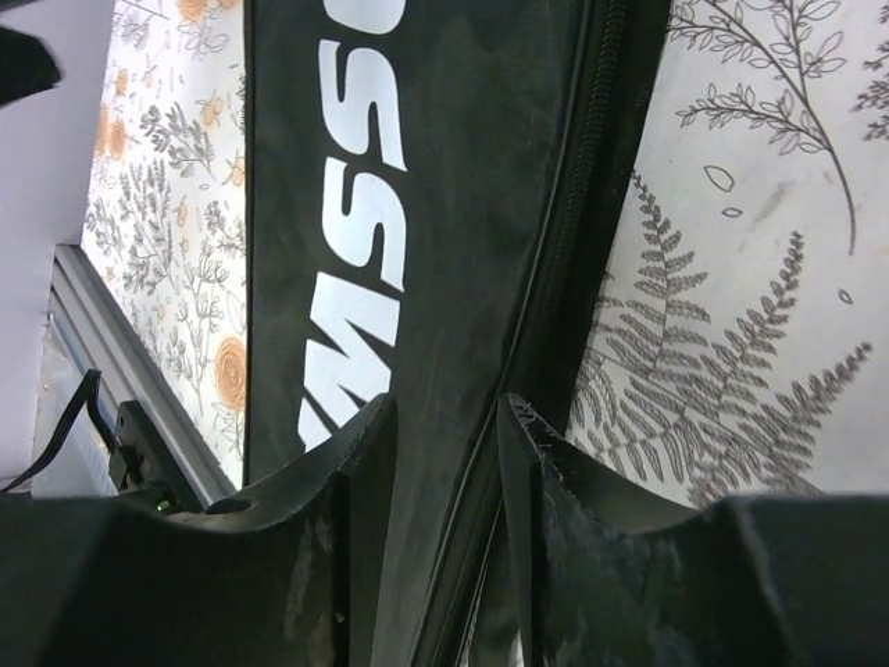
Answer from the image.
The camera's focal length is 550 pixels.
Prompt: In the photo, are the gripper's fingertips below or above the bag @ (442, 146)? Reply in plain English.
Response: The gripper's fingertips appear below the bag @ (442, 146) in the photo.

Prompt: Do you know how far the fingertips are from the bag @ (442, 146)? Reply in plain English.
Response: The Euclidean distance from the gripper fingertips to the bag @ (442, 146) is 8.4 cm.

